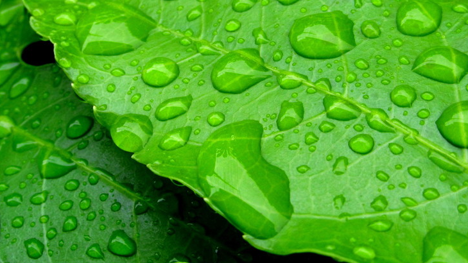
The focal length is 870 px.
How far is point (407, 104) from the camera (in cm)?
12.4
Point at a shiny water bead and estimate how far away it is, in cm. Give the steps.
Location: (247, 172)
Edge pixels: (216, 129), (275, 234)
Size in the image = √((275 − 216)² + (234 − 129)²) = 120 px
Actual size ≈ 1.7 cm
Distance from the camera = focal length × actual size / size in the image = 870 × 1.7 / 120 = 12.3 cm
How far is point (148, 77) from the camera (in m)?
0.135
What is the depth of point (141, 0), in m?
0.147
